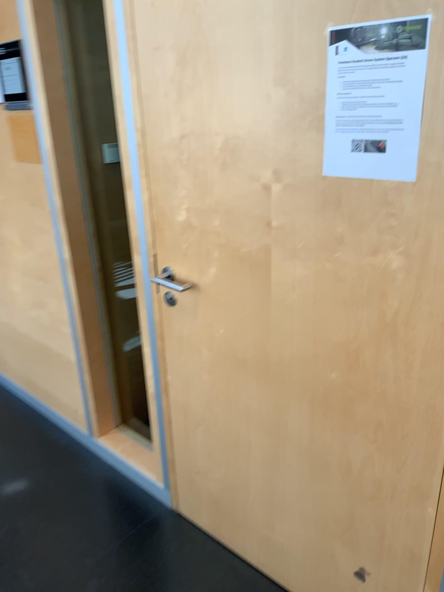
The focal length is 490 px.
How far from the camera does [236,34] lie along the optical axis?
115cm

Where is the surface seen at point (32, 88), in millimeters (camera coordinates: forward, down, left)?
(1791, -731, 684)

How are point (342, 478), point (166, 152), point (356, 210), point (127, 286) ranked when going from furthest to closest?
point (127, 286) → point (166, 152) → point (342, 478) → point (356, 210)

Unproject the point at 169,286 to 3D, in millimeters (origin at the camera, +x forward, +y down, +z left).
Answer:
(1651, -9, 174)

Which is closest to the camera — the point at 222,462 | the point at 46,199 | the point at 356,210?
the point at 356,210

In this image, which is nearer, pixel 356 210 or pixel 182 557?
pixel 356 210

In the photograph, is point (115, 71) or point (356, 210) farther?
point (115, 71)

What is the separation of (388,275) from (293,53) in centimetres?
52

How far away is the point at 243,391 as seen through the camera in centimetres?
154

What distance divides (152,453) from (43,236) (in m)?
1.10

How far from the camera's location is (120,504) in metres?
2.07

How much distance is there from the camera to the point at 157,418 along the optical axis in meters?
1.90

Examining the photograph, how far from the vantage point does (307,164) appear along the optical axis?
1129mm

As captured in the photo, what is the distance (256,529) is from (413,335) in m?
1.01

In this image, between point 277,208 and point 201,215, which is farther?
point 201,215

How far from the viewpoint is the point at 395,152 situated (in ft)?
3.23

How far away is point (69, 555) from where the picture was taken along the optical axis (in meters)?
1.83

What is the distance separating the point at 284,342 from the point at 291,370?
0.08 metres

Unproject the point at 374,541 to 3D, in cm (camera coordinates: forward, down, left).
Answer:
(134, 68, -42)

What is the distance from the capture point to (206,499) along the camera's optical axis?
1.88 metres

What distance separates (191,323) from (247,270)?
1.12 ft

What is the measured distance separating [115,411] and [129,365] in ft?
0.83

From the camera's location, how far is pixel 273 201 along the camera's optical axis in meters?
1.24
